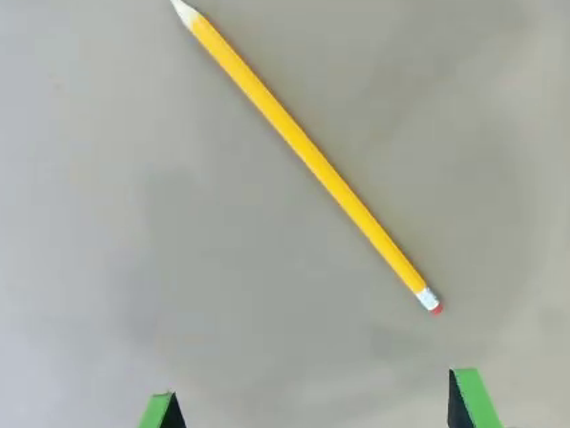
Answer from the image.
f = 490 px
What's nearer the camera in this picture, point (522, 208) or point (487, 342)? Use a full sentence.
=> In the comparison between point (522, 208) and point (487, 342), the closer to the camera is point (522, 208).
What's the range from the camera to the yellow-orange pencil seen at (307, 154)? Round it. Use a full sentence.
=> The yellow-orange pencil seen at (307, 154) has a depth from the camera of 0.20 m.
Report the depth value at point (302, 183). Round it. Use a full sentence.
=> Point (302, 183) is at a depth of 0.21 m.
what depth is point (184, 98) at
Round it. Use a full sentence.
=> Looking through the camera, point (184, 98) is about 0.20 m away.
